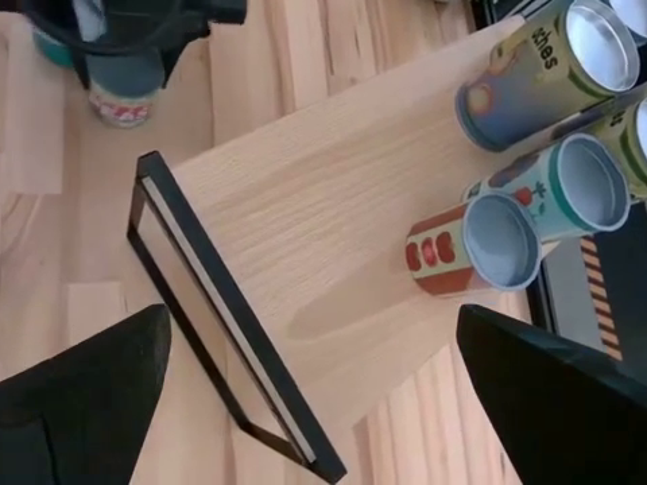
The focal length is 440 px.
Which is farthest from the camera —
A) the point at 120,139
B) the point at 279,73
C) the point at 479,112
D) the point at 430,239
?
the point at 279,73

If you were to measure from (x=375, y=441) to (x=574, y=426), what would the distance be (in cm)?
40.3

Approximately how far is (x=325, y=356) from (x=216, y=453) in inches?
6.88

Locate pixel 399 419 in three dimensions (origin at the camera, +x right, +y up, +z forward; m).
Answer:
(0.077, -0.183, 0.457)

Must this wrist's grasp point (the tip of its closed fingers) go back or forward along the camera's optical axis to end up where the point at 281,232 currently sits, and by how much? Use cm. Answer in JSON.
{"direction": "forward", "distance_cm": 17.1}

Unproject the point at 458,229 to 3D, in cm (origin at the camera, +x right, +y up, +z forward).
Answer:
(8.2, 0.8, 27.7)

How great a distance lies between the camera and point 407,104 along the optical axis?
35.4 cm

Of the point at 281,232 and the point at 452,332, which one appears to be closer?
the point at 281,232

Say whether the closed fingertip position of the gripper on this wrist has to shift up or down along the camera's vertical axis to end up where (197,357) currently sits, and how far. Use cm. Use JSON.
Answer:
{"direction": "down", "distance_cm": 8.4}

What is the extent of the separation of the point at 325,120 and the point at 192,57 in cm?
21.3

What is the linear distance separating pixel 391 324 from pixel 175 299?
0.20 metres

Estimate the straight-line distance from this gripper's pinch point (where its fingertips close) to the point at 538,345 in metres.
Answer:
0.05

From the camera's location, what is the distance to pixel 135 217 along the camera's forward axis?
32.5 cm

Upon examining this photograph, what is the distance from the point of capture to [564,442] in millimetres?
77

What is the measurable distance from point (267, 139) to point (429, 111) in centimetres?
14.6

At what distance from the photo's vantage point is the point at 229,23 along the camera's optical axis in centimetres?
34.2

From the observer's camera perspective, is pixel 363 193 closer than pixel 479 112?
Yes

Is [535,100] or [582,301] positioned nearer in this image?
[535,100]

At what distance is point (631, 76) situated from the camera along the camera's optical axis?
31.3 centimetres

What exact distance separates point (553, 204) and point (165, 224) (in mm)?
239

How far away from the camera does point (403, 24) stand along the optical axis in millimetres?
583

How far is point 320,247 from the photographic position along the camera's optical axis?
29.1 centimetres

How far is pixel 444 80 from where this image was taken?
14.86 inches

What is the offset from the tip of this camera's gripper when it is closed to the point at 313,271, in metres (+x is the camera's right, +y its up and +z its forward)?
(-0.007, 0.000, 0.175)

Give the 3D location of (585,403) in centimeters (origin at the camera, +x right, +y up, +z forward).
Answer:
(4.1, -2.5, 7.3)

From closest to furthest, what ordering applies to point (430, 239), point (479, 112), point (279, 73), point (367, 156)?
1. point (430, 239)
2. point (367, 156)
3. point (479, 112)
4. point (279, 73)

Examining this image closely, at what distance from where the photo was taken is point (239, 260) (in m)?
0.26
